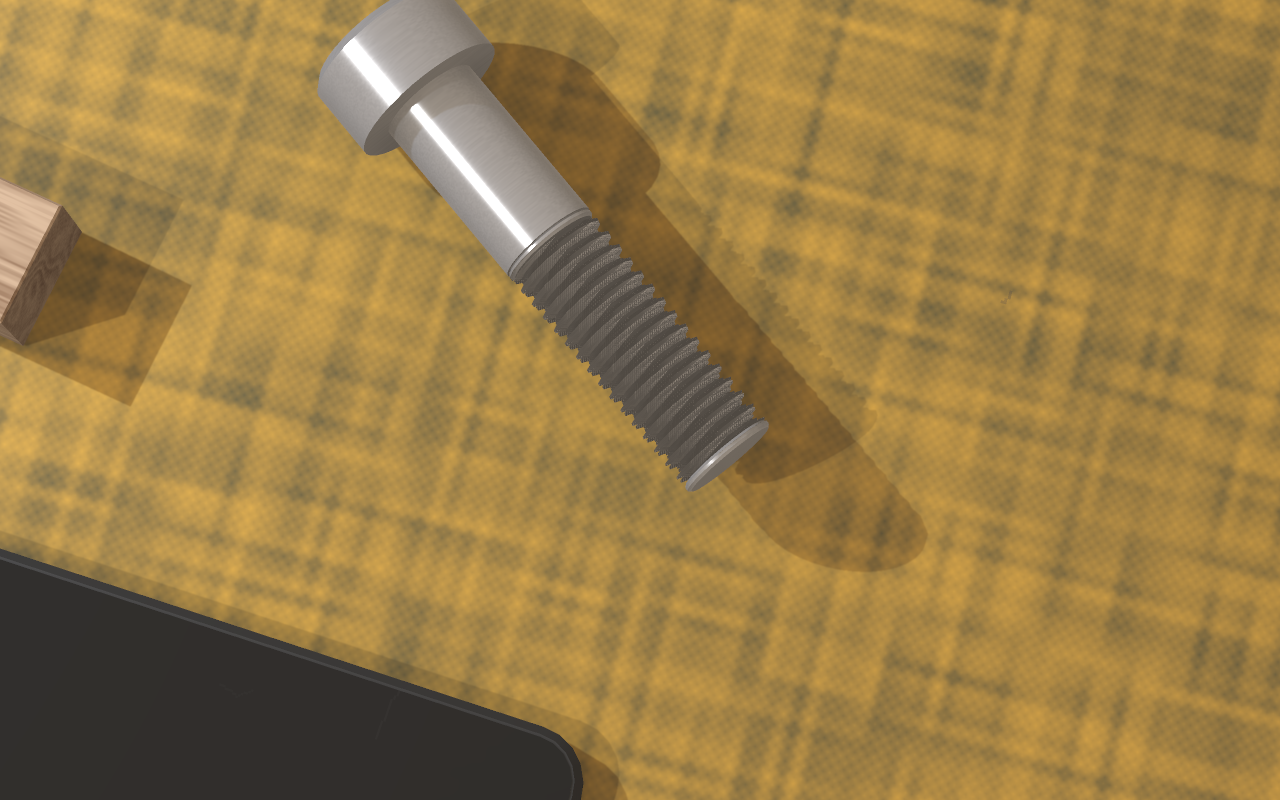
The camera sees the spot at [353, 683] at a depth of 52.5 centimeters.
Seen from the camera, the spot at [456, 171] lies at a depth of 52.7 centimeters.
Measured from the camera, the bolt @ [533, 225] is 52.4 centimeters away.
